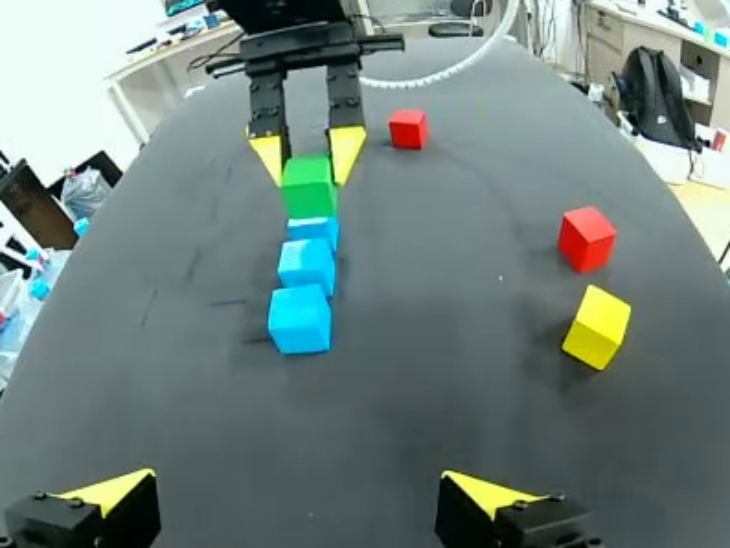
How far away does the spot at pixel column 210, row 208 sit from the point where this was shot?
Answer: 36.9 centimeters
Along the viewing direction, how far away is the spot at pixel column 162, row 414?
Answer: 21.5 centimeters
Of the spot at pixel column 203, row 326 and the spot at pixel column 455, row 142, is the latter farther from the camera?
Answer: Yes
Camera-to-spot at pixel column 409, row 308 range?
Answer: 24.5 centimeters
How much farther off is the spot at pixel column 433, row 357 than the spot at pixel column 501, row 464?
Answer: 4.9 centimeters
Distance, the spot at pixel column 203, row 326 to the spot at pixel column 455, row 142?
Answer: 29.6 centimeters
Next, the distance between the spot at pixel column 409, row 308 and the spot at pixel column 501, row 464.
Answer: 11.2 centimeters
